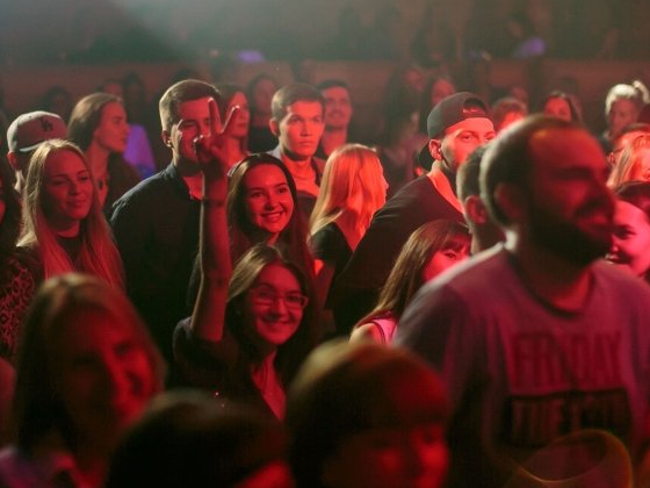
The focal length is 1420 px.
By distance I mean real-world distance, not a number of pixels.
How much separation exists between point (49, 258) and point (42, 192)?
0.32 m

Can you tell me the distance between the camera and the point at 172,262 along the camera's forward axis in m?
5.61

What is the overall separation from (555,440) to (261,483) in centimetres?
126

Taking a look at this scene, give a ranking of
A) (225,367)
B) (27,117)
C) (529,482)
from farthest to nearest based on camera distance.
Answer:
(27,117)
(225,367)
(529,482)

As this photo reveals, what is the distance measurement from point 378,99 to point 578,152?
10.7 metres

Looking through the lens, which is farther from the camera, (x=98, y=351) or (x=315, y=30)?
(x=315, y=30)

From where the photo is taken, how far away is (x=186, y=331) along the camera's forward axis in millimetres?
4522

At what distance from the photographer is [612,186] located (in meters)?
5.85

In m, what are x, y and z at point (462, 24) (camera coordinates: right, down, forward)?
(1.54, -2.46, 15.99)

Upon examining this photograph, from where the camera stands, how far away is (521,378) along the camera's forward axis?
3.18 m

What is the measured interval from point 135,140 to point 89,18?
4755 millimetres

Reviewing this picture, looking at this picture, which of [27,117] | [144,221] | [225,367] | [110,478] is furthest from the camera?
[27,117]

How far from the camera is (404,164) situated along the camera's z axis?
403 inches

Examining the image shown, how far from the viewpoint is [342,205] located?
252 inches

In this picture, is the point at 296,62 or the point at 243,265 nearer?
the point at 243,265

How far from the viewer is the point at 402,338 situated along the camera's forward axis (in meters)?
3.25

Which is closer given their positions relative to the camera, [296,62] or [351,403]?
[351,403]

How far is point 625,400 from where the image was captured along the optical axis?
3251mm

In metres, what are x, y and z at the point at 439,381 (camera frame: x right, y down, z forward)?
(0.21, 0.25, 2.58)

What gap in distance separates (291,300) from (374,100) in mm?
9402

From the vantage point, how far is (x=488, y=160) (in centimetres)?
338

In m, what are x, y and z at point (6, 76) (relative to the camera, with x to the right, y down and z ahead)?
(-2.84, -1.49, 12.53)

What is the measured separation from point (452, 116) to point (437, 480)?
12.7 feet
